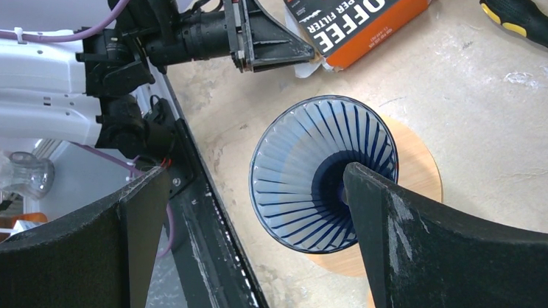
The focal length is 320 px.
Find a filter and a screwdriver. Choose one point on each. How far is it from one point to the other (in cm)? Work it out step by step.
Filter: at (328, 133), depth: about 22.3 cm
Screwdriver: at (508, 7), depth: about 30.9 cm
Offset across the image: about 23.3 cm
Depth offset = 30.9 - 22.3 = 8.6 cm
Total distance = sqrt(offset across the image^2 + depth offset^2) = sqrt(23.3^2 + 8.6^2) = 24.8 cm
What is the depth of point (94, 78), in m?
0.38
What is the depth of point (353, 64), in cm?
41.9
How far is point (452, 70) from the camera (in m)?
0.35
